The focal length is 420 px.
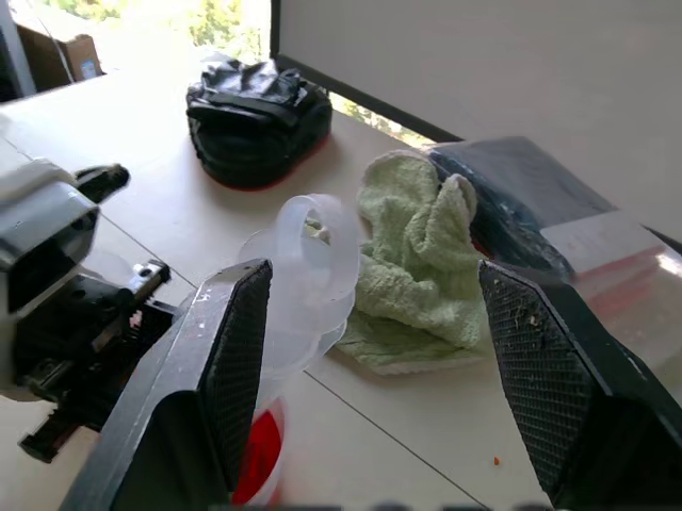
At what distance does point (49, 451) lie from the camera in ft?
0.58

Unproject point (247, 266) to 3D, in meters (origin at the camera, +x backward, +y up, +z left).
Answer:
(-0.094, -0.002, 0.021)

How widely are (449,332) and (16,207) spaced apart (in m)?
0.32

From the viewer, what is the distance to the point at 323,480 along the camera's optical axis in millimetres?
301

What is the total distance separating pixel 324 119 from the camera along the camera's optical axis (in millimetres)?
572

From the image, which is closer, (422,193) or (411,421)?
(411,421)

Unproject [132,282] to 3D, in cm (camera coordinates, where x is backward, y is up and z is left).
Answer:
(-21.5, -1.4, 10.8)

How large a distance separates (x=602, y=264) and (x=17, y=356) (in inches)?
18.08

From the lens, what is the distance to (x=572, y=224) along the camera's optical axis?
438mm

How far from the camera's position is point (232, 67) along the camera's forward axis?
56.8cm

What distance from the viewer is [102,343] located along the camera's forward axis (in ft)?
0.61

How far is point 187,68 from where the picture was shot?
2.370 ft

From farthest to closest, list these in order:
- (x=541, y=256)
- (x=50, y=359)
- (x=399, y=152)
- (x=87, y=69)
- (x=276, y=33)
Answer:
(x=87, y=69) > (x=276, y=33) > (x=399, y=152) > (x=541, y=256) > (x=50, y=359)

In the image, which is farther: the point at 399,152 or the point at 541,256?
the point at 399,152

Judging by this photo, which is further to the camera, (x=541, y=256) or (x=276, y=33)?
(x=276, y=33)

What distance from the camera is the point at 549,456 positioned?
2.79 inches

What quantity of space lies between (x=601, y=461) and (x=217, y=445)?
5.9 centimetres

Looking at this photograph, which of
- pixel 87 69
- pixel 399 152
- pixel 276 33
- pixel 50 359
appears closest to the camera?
pixel 50 359

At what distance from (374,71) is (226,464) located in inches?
33.39

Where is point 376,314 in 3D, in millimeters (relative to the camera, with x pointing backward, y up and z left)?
(-373, -52, -35)

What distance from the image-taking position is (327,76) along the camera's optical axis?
88.1 centimetres

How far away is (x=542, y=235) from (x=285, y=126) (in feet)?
1.04

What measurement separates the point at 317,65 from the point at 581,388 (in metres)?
0.93
